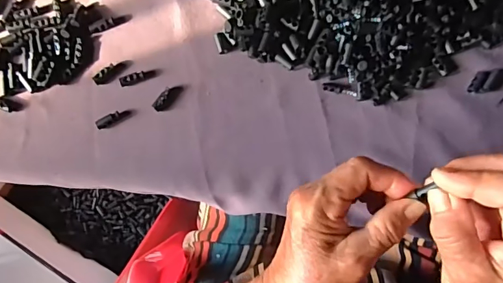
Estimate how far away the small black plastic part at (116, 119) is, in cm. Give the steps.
Edge pixels: (96, 127), (131, 111)
Physical size ~ 3.7 cm
Size in the image = sqrt((131 - 96)**2 + (127 - 111)**2) = 38 px
Focal length ~ 430 px
Distance = focal length * physical size / size in the image = 430 * 3.7 / 38 = 41.9 cm
